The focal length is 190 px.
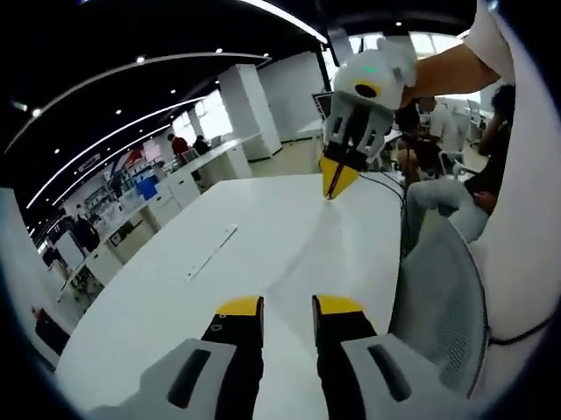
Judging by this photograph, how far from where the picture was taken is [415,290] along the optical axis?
0.272 m

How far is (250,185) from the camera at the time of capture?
106.1 cm

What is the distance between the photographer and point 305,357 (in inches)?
10.43

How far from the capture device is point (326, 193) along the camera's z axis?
0.726 feet

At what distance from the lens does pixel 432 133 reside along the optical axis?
1.260 meters

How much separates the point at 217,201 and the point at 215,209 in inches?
3.86

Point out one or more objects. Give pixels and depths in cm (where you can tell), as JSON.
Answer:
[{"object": "grey mesh chair", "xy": [438, 298]}, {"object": "thin white strip", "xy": [210, 252], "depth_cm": 63.0}]

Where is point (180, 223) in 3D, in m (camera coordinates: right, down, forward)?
(-0.598, 0.076, 0.931)

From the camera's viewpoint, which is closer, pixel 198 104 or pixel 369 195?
pixel 369 195

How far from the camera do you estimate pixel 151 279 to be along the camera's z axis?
0.576 m

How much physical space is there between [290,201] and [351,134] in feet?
1.845

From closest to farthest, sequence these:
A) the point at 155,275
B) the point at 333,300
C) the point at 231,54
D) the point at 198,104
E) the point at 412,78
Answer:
the point at 333,300
the point at 412,78
the point at 155,275
the point at 231,54
the point at 198,104

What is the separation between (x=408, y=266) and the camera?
1.090 ft

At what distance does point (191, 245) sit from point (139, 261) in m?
0.385

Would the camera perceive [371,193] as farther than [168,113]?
No

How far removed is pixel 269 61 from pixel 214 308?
5.418m

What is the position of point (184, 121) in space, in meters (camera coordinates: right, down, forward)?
(-3.750, -3.304, 5.568)

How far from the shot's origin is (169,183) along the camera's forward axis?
2158 millimetres
